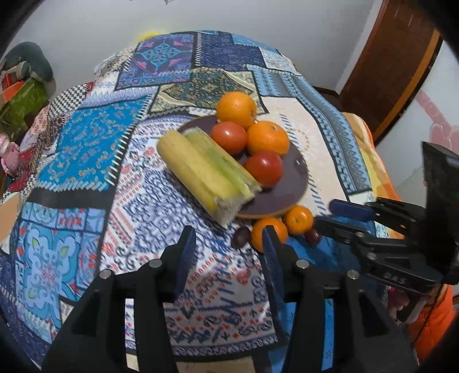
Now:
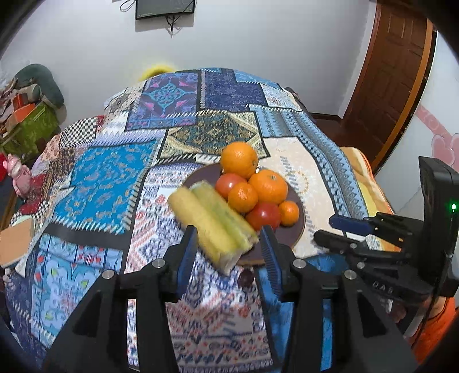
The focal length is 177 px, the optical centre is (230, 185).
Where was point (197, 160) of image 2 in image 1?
[191, 112]
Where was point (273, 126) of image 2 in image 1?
[271, 86]
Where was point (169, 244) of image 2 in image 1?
[158, 200]
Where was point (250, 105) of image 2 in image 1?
[248, 65]
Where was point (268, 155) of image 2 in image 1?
[267, 112]
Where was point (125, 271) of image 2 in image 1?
[107, 232]
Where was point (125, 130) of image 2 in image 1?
[115, 90]
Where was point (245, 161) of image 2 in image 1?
[243, 109]
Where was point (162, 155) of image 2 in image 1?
[153, 110]
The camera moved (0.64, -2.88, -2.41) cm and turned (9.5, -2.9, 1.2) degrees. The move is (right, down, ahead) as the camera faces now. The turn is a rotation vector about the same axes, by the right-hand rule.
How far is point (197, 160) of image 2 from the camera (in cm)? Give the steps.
Match in image 1: (191, 112)
Lens distortion: too large to triangulate
Estimated depth ≈ 32.2 cm
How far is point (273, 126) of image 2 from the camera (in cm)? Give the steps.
Match in image 1: (271, 86)
Lens distortion: too large to triangulate
Estimated depth ≈ 44.6 cm
